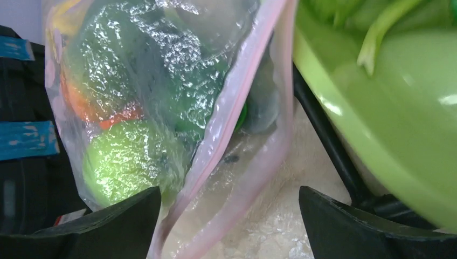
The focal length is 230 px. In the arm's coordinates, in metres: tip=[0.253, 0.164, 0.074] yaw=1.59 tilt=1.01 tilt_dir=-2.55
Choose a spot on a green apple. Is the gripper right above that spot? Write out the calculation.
Green apple: pixel (137, 159)
Spot straight below the gripper: (277, 179)
Error right in the picture ≈ -0.074 m
Error up in the picture ≈ 0.017 m
Picture right, in the arm's axes = (cos(yaw), sin(yaw)) = (cos(1.59), sin(1.59)) = (-0.019, 1.000)
Picture up, in the arm's axes = (-sin(yaw), cos(yaw)) = (-1.000, -0.019)
Move = error right × picture right + error up × picture up = -0.074 × (-0.019, 1.000) + 0.017 × (-1.000, -0.019) = (-0.016, -0.074) m
Goal = tip + move = (0.253, 0.164) + (-0.016, -0.074) = (0.237, 0.090) m
Length of the move = √((-0.016)² + (-0.074)²) = 0.076 m
Lined up (within 0.02 m)? 0.076 ≥ 0.02, so no
